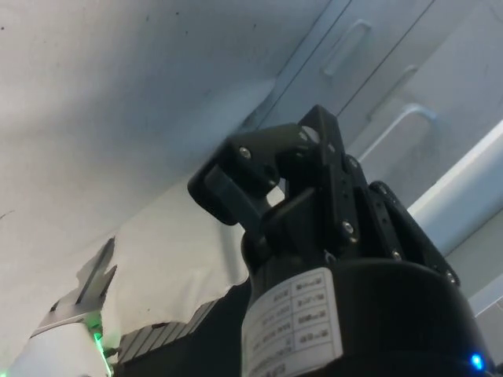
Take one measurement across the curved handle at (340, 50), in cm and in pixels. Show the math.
True size ≈ 6.9 cm
Edge pixels: (323, 72), (365, 22)
Size in the image = √((365 - 323)² + (72 - 22)²) = 65 px
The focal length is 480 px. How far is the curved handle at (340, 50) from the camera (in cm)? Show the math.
Depth = focal length × true size / size in the image = 480 × 6.9 / 65 = 51.0 cm
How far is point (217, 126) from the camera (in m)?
0.567
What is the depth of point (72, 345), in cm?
71.4
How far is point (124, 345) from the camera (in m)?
1.015
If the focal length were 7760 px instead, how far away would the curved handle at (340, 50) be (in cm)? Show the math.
Depth = focal length × true size / size in the image = 7760 × 6.9 / 65 = 823.8 cm
